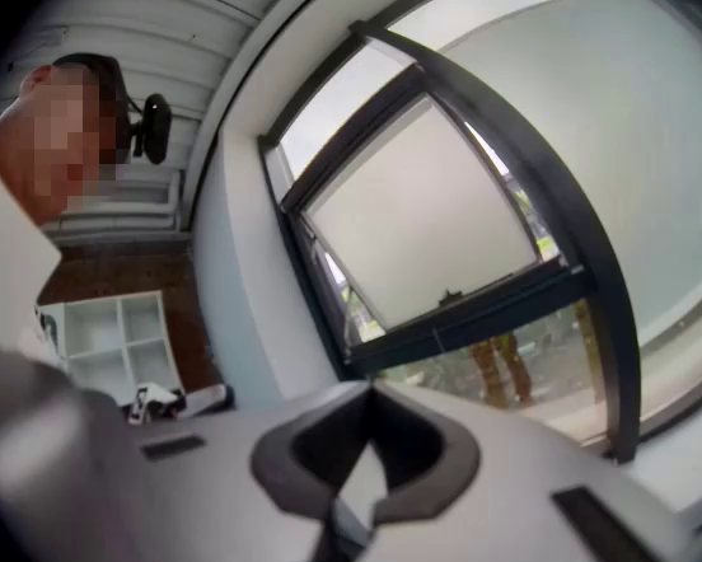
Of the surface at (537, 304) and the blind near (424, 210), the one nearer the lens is the surface at (537, 304).
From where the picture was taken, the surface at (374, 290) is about 0.98 metres away.
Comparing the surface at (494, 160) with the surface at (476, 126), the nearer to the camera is the surface at (476, 126).
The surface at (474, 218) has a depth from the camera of 0.64 metres.
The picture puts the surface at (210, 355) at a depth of 1.39 metres.
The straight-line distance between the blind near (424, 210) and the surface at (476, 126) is 0.37 metres.
